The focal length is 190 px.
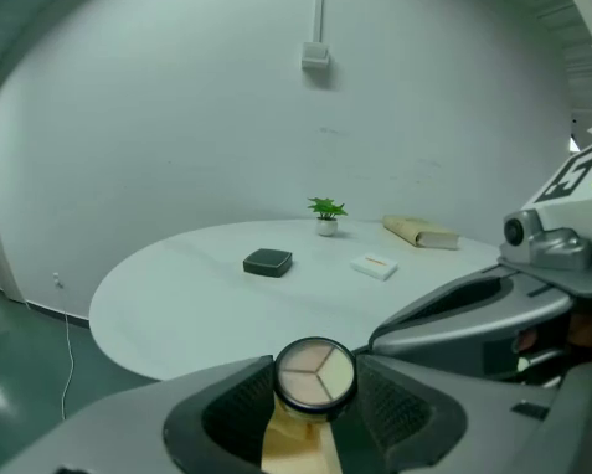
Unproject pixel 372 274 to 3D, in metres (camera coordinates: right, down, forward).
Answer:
(0.126, 0.061, 0.286)

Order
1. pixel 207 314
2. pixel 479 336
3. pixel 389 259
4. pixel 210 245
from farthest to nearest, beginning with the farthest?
pixel 210 245
pixel 389 259
pixel 207 314
pixel 479 336

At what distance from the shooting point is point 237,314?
20.0cm

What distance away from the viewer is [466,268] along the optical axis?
12.81 inches

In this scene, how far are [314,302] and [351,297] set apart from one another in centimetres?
5.2

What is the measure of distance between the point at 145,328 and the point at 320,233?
0.421 m

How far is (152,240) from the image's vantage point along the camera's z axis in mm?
757

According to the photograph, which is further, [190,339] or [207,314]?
[207,314]

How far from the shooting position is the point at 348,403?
0.073m

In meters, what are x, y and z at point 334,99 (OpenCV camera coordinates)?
(0.126, -0.496, 0.599)

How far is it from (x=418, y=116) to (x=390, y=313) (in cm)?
78.9

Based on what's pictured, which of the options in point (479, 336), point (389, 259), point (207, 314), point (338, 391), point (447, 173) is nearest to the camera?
point (479, 336)

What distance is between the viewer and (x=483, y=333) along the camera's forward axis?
48 millimetres

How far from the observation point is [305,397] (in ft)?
0.242

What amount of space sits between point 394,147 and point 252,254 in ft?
2.180

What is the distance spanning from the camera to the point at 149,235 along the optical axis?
0.751 m

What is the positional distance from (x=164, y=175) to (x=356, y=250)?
775 millimetres

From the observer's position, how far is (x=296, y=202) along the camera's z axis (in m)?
0.705

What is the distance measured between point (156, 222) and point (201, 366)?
81.9cm

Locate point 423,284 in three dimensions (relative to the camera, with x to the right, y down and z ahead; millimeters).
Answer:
(211, 75, 261)

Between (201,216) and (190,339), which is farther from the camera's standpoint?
(201,216)

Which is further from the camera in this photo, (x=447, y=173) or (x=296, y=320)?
(x=447, y=173)

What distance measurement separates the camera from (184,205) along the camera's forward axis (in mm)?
714
